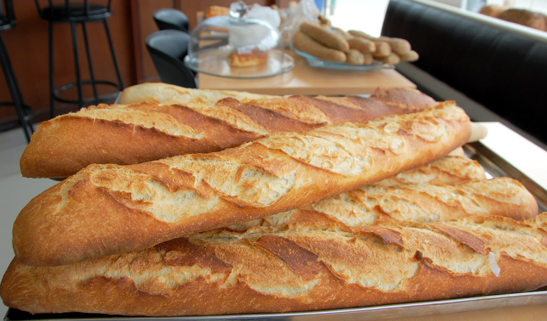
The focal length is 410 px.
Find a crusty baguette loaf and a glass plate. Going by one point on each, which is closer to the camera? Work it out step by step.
Crusty baguette loaf: pixel (226, 186), depth ≈ 48.2 cm
Glass plate: pixel (225, 69), depth ≈ 101.2 cm
Depths: 48.2 < 101.2
Closer to the camera: crusty baguette loaf
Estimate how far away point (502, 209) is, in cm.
57.5
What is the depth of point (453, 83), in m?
1.39
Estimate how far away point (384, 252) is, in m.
0.49
